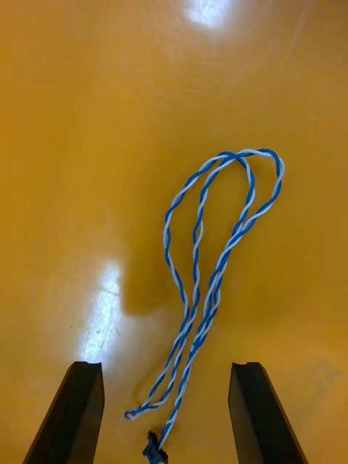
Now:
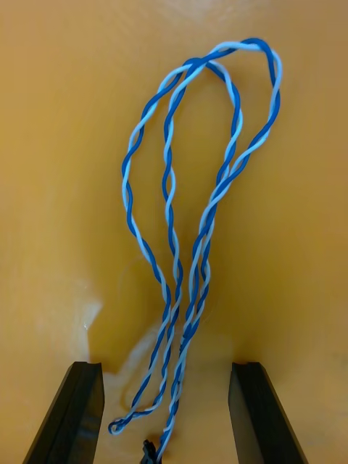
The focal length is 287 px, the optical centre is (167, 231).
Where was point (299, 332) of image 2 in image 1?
[281, 348]
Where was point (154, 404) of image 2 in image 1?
[161, 400]
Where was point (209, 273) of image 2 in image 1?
[219, 298]
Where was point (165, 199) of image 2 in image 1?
[194, 243]
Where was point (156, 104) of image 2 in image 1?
[197, 178]
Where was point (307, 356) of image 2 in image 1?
[285, 367]
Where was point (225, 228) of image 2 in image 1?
[234, 267]
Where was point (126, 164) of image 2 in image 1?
[168, 214]
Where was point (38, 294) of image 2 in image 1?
[82, 303]
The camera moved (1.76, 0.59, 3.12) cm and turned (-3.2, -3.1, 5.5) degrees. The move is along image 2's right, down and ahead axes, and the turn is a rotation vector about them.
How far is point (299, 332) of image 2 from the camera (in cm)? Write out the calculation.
Match in image 1: (281, 348)
Lens distortion: small
With the camera's turn undone = (281, 348) rotated by (3.2, 3.1, -5.5) degrees = (307, 320)
Parallax in y = 320 - 332 = -12 px
Pixels from centre = 320 - 231 = 89 px
Depth = (focal length × move down - pixels from centre × move ahead) / parallax = (287 × 0.59 - 89 × 3.12) / (-12) = (169.33 - 277.68) / (-12) = -108.35 / (-12) = 9.0 cm
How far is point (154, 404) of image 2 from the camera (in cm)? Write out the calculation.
Match in image 1: (161, 400)
Lens distortion: small
With the camera's turn undone = (161, 400) rotated by (3.2, 3.1, -5.5) degrees = (191, 378)
Parallax in x = 191 - 154 = 37 px
Pixels from centre = 191 - 167 = 24 px
Depth = (focal length × move right - pixels from centre × move ahead) / parallax = (287 × 1.76 - 24 × 3.12) / 37 = (505.12 - 74.88) / 37 = 430.24 / 37 = 11.6 cm
